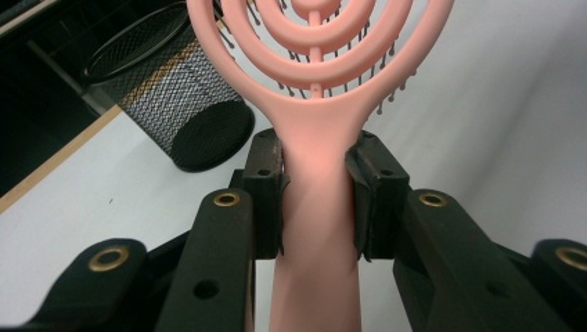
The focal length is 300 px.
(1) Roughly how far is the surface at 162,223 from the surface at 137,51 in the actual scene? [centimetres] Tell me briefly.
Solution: 13.6 cm
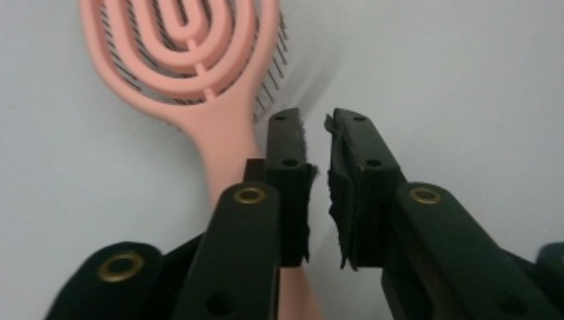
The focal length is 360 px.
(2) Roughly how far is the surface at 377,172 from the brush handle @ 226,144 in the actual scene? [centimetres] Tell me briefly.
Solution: 5.0 cm
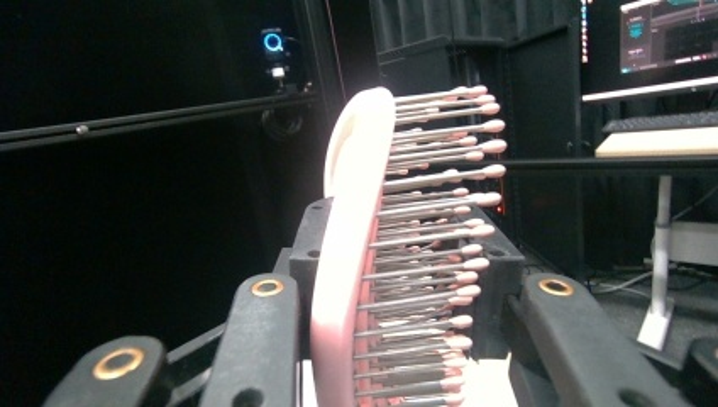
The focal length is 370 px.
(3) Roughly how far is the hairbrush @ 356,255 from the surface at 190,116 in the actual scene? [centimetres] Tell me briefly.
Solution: 113.3 cm
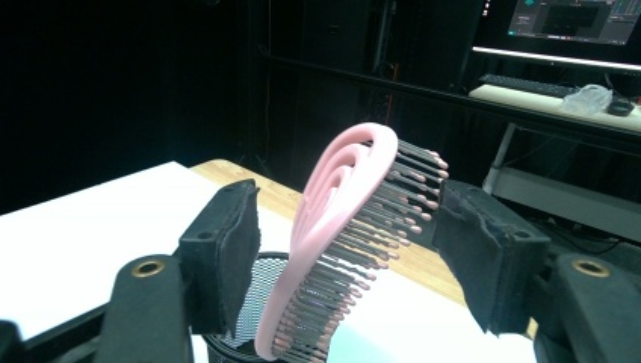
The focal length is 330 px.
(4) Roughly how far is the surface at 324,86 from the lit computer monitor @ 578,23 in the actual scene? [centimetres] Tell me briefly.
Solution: 96.6 cm
